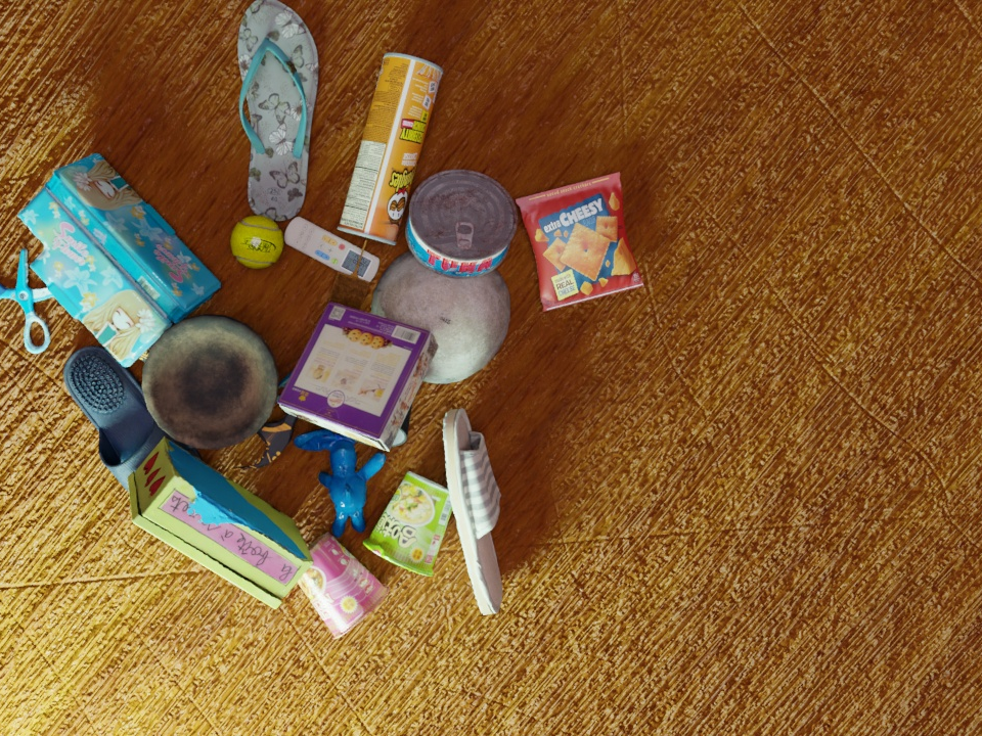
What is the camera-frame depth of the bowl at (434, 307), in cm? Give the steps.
Opposite edges: (371, 311), (510, 311)
Actual size across the view ~ 17.2 cm
Size in pixels = 510 - 371 = 139 px
Focal length ~ 940 px
Depth = focal length * actual size / size in pixels = 940 * 17.2 / 139 = 116.3 cm
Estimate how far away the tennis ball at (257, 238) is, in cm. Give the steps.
Opposite edges: (230, 241), (283, 241)
Actual size across the view ~ 6.7 cm
Size in pixels = 283 - 230 = 53 px
Depth = focal length * actual size / size in pixels = 940 * 6.7 / 53 = 118.8 cm
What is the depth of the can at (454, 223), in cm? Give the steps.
Opposite edges: (406, 222), (517, 222)
Actual size across the view ~ 13.4 cm
Size in pixels = 517 - 406 = 111 px
Depth = focal length * actual size / size in pixels = 940 * 13.4 / 111 = 113.5 cm
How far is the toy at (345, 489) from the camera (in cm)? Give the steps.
Opposite edges: (339, 434), (339, 537)
Actual size across the view ~ 13.1 cm
Size in pixels = 537 - 434 = 103 px
Depth = focal length * actual size / size in pixels = 940 * 13.1 / 103 = 119.6 cm
